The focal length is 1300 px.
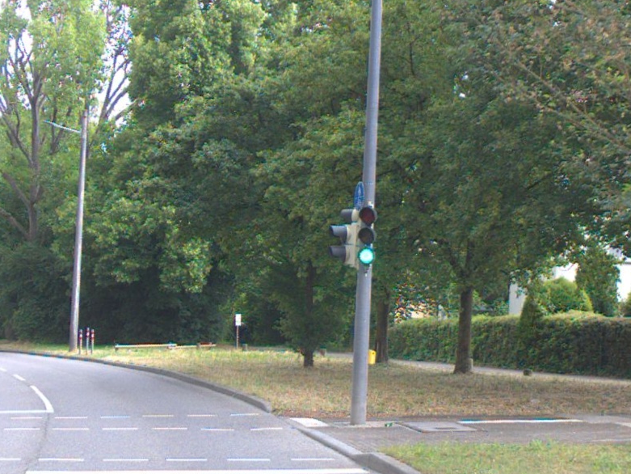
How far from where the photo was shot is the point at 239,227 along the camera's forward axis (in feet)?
98.1

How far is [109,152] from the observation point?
68233mm

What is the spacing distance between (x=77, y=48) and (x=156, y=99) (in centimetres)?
659

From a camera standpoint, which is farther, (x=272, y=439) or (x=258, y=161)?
(x=258, y=161)

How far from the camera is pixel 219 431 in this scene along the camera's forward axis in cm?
1848

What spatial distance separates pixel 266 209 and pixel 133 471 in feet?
51.4

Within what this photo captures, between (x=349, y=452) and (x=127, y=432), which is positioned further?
(x=127, y=432)

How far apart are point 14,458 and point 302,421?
644 cm

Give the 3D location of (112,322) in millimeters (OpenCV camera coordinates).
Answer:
(-10408, 4158, 66544)

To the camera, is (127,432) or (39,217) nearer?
(127,432)

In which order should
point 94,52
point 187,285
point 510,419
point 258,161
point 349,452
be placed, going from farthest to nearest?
1. point 94,52
2. point 187,285
3. point 258,161
4. point 510,419
5. point 349,452

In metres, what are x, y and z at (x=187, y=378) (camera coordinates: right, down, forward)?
(-3.06, 3.21, 30.99)

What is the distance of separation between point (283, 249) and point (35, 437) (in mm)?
16080

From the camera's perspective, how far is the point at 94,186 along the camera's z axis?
6159 centimetres

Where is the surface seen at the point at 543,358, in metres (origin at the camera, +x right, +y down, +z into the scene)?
(6.70, 3.41, 38.42)

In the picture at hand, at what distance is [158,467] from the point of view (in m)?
13.9

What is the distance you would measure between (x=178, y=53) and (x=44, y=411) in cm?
3817

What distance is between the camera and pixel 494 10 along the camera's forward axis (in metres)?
11.8

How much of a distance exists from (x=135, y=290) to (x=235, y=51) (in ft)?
38.5

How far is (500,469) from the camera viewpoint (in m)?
12.0

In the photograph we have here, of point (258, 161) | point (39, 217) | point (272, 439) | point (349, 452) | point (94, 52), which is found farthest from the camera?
point (39, 217)

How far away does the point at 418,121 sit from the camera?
2889 cm

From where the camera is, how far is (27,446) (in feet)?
52.2
